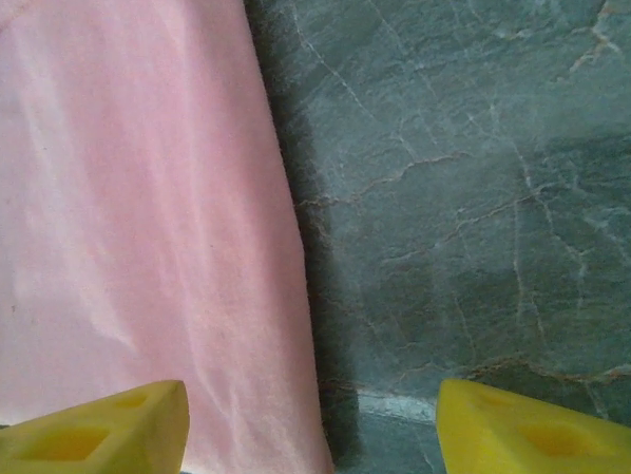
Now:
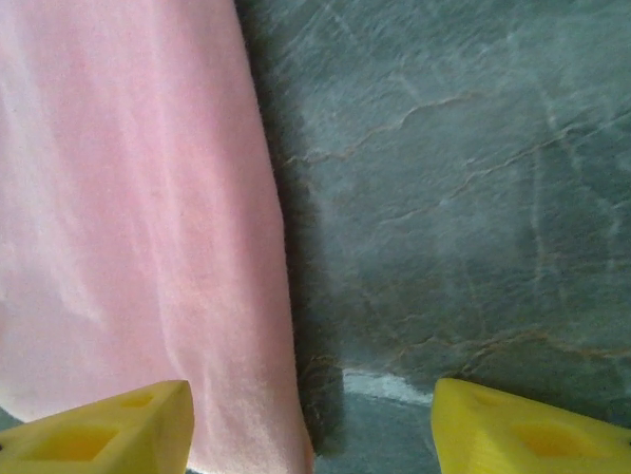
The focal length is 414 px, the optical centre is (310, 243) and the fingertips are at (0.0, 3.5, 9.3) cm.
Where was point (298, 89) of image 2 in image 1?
[309, 141]
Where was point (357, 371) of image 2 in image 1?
[362, 392]
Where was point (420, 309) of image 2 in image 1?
[418, 338]
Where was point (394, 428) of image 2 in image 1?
[396, 444]
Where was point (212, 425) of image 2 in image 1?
[241, 440]
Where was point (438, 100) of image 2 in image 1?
[432, 158]
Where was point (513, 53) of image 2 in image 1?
[495, 122]
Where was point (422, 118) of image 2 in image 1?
[418, 173]
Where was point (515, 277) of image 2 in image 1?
[500, 311]
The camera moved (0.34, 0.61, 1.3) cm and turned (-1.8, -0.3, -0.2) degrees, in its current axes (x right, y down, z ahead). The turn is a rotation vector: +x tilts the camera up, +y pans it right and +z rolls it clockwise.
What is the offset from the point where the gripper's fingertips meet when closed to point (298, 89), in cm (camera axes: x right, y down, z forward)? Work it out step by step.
Same point in image 1: (309, 141)
Lens distortion: small
Without the rotation = (309, 141) rotated by (1.8, 0.3, 0.2) degrees = (312, 127)
Disparity in y = 127 - 89 = 38 px
Pixels from centre = 127 - 243 = -116 px
Depth = (focal length * move down - pixels from centre * move ahead) / disparity = (414 * 0.61 - (-116) * 1.3) / 38 = (252.54 - (-150.8)) / 38 = 403.34 / 38 = 10.6 cm
Right of the camera = (x - centre x) * depth / focal length = (298 - 310) * 10.6 / 414 = -0.3 cm
Down from the camera = (y - centre y) * depth / focal length = (89 - 243) * 10.6 / 414 = -3.9 cm
From the fingertips = (right, down, depth) - fingertips = (-0.3, -3.9, 10.6) - (0.0, 3.5, 9.3) = (-0.3, -7.4, 1.3) cm
Between the fingers? no
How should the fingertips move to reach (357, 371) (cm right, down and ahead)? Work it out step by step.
Same point in image 1: (362, 392)
Lens distortion: small
Without the rotation = (362, 392) rotated by (1.8, 0.3, 0.2) degrees = (363, 378)
Disparity in y = 378 - 371 = 7 px, too small to triangulate
Depth: about 10.5 cm
Right of the camera = (x - centre x) * depth / focal length = (357 - 310) * 10.5 / 414 = 1.2 cm
Down from the camera = (y - centre y) * depth / focal length = (371 - 243) * 10.5 / 414 = 3.2 cm
From the fingertips = (right, down, depth) - fingertips = (1.2, 3.2, 10.5) - (0.0, 3.5, 9.3) = (1.2, -0.3, 1.2) cm
Between the fingers? maybe
